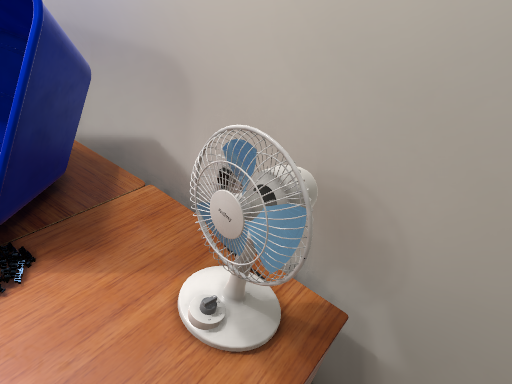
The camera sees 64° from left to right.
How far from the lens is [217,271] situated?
0.88 metres

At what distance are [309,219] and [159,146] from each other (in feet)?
2.18

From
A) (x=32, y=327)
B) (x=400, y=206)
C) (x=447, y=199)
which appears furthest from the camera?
(x=400, y=206)

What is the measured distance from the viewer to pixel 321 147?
87.9 centimetres

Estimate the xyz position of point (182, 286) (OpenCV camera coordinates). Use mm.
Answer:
(-149, 191, 830)

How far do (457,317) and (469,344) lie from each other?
6.7cm

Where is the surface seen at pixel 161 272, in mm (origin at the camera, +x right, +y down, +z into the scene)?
(-200, 170, 866)

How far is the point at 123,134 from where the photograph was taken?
3.868 ft

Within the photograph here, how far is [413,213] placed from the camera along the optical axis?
32.62 inches

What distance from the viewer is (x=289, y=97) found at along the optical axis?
875 mm

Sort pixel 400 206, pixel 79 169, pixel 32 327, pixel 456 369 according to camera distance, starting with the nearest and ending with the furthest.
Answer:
pixel 32 327 < pixel 400 206 < pixel 456 369 < pixel 79 169

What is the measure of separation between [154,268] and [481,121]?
688 millimetres

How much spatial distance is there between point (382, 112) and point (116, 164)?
0.81 m

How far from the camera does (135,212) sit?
1009mm

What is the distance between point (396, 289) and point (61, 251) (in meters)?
0.72

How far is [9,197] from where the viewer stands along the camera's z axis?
31.26 inches

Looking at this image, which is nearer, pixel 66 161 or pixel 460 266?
pixel 460 266

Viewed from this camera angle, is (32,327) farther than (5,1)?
No

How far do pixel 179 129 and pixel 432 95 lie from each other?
612 millimetres

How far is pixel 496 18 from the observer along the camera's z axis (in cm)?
64.6

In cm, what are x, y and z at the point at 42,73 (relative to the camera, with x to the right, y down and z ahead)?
(-39.3, -21.8, 75.5)

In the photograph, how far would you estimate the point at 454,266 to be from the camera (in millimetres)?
825
